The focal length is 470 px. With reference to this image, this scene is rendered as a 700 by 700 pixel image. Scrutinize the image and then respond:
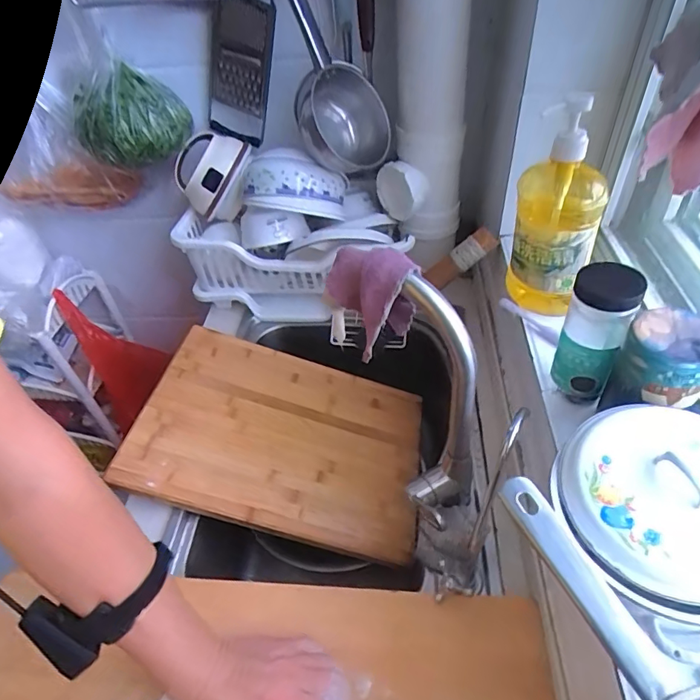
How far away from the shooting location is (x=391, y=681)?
48.7 cm

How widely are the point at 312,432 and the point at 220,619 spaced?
328 mm

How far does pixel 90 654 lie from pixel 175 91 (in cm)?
89.9

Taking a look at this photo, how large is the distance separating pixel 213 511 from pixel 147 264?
790mm

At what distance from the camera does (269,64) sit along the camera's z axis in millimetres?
857

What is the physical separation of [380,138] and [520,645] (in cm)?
74.5

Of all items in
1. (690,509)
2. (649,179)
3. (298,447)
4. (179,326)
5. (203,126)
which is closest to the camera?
(690,509)

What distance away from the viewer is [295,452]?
0.76 m

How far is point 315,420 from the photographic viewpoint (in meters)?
0.82

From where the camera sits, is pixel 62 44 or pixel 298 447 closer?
pixel 298 447

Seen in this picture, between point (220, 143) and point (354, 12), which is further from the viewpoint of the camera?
point (220, 143)

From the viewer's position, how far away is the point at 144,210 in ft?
3.71

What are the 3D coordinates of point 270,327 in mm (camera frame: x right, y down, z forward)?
(-162, -45, 964)

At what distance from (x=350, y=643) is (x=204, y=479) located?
294mm

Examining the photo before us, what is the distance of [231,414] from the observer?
2.528ft

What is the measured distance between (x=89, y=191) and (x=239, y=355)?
0.52m

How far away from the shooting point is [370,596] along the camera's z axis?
0.54 m

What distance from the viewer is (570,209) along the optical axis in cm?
56.8

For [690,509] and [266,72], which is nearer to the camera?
[690,509]

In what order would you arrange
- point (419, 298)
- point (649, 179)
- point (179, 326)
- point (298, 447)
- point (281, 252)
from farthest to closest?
point (179, 326)
point (281, 252)
point (298, 447)
point (649, 179)
point (419, 298)

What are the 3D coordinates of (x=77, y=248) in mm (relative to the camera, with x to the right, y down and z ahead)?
(-695, -260, 1206)

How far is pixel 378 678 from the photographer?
49.0 centimetres

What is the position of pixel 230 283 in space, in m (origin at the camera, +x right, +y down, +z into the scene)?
(-0.238, -0.131, 0.937)
